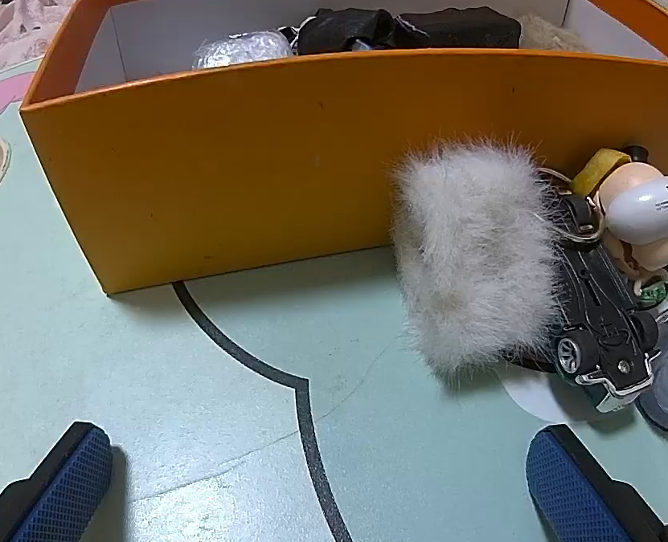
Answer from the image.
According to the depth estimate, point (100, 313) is 14 cm from the camera.
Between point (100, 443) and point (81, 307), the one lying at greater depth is point (81, 307).
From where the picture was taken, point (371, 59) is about 10 cm away.
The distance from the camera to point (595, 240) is 13 cm.
